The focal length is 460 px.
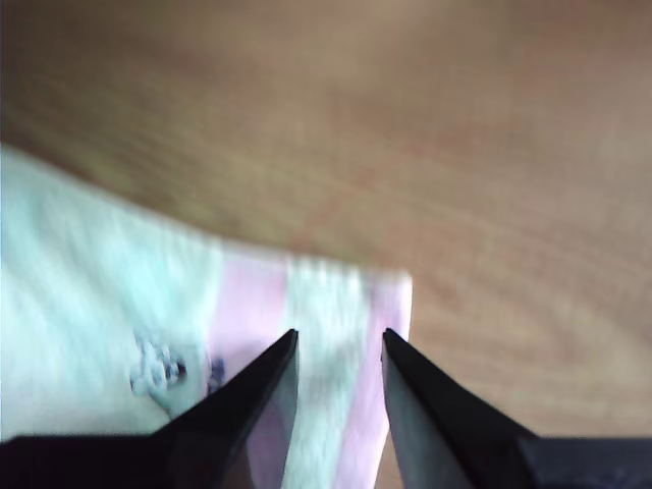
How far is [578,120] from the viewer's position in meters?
0.128

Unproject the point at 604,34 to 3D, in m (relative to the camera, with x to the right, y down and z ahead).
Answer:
(0.074, -0.058, 0.125)

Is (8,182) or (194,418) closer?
(194,418)

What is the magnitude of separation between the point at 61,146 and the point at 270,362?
12.6cm

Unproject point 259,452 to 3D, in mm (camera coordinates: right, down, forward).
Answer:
(-14, 40, 89)

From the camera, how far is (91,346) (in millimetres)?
174

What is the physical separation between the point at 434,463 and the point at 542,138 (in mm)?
93

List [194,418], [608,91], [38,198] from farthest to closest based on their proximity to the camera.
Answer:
[38,198], [608,91], [194,418]

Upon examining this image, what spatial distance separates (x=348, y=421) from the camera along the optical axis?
0.494 feet

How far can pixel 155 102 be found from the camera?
0.530ft

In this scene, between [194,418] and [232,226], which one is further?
[232,226]

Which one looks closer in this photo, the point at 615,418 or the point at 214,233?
the point at 615,418

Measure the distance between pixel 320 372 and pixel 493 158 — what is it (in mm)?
86

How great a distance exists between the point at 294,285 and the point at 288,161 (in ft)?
0.134

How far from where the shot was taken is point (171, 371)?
0.166 m

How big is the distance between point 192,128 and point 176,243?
0.040m

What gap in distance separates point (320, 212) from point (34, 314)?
0.122 metres

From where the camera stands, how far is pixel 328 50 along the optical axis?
14.5 centimetres

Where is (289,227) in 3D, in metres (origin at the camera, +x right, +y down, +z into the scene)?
(-0.014, -0.006, 0.152)

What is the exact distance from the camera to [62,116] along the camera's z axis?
0.172m

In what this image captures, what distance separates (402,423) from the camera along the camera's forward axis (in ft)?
0.348

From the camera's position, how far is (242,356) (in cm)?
15.8

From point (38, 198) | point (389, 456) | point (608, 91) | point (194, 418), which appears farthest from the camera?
point (38, 198)
